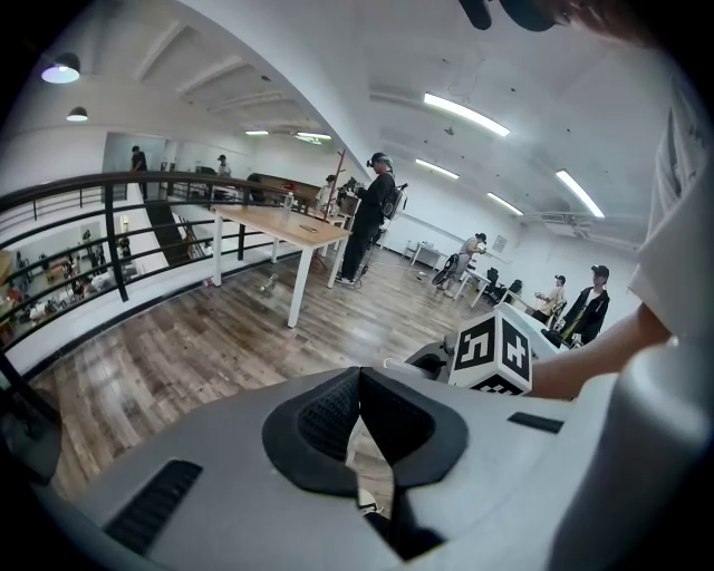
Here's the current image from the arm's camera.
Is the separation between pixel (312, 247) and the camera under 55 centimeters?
nope
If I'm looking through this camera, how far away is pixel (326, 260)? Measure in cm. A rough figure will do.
roughly 300 centimeters
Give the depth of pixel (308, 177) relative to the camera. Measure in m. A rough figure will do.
roughly 5.34 meters
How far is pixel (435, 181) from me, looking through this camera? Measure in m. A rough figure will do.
roughly 4.74 meters
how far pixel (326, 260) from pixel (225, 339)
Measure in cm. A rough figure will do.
roughly 222 centimeters
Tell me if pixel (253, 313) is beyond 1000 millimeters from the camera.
yep
